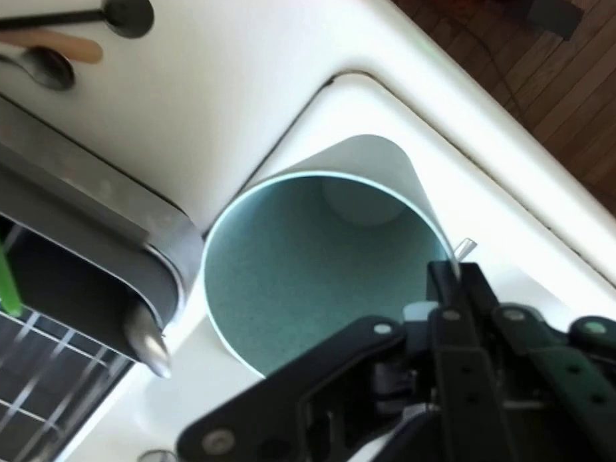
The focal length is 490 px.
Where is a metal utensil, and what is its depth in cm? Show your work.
Pixel: (134, 18)
Edge pixels: (7, 17), (154, 17)
Apparent span = 154 - 7 = 147 px
Physical span ≈ 10.2 cm
Distance from the camera = focal length × physical span / apparent span = 490 × 10.2 / 147 = 34.0 cm
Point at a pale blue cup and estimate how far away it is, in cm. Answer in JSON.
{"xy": [326, 241], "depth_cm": 25.2}
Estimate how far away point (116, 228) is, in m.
0.300
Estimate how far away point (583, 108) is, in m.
1.394
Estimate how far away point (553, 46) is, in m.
1.308
